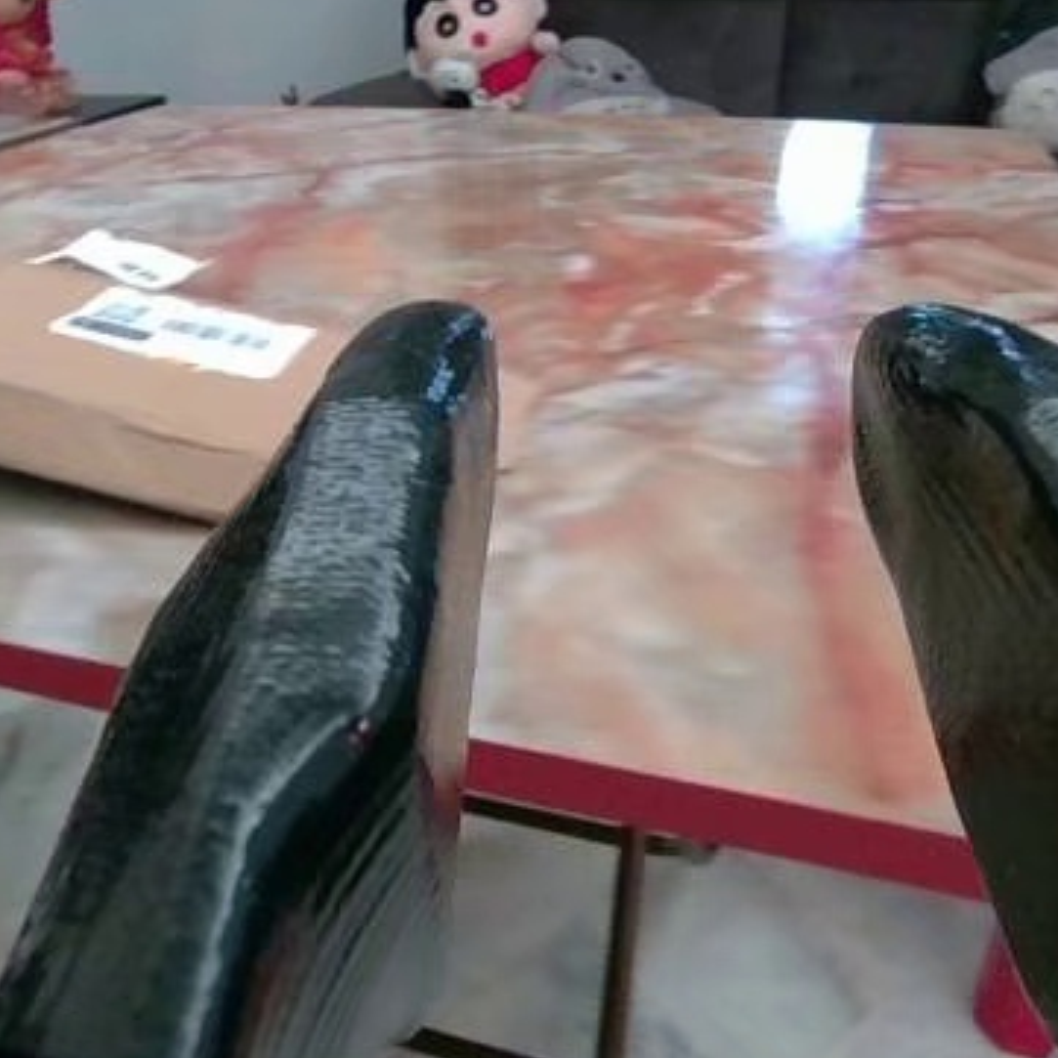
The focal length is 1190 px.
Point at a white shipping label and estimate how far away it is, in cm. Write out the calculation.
Pixel: (156, 326)
Endpoints: (79, 308), (293, 355)
Size in the image = √((293 - 79)² + (355 - 308)²) = 219 px
Actual size ≈ 9.4 cm
Depth = focal length · actual size / size in the image = 1190 · 9.4 / 219 = 51.1 cm
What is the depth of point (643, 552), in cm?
37.0
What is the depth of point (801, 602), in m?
0.34
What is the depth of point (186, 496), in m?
0.39
